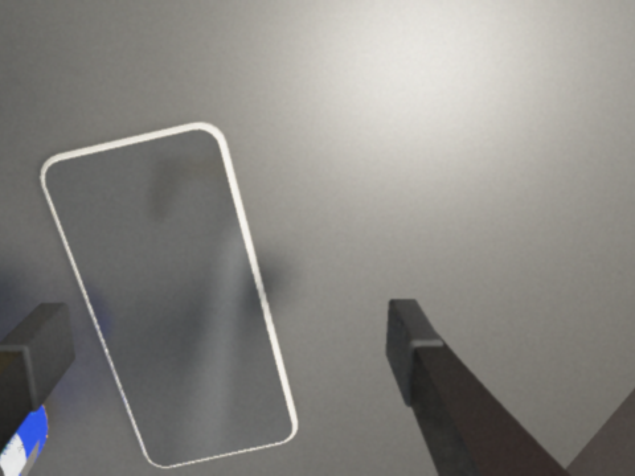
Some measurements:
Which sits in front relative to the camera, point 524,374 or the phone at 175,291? Going with the phone at 175,291.
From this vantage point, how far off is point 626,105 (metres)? Looks like 0.218 metres.
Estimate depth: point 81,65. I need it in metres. That's 0.191 metres.
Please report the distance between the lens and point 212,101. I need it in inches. That's 7.9 inches.
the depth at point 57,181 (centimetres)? Its depth is about 19.5 centimetres.
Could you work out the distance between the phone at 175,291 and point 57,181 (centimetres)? Around 6.4 centimetres, point to point.
